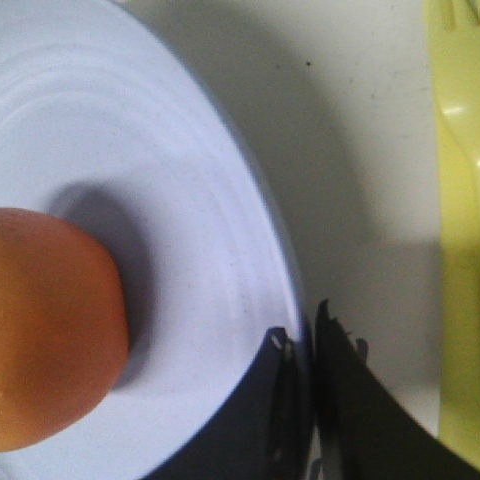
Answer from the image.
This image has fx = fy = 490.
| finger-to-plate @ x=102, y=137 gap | 10.9 centimetres |
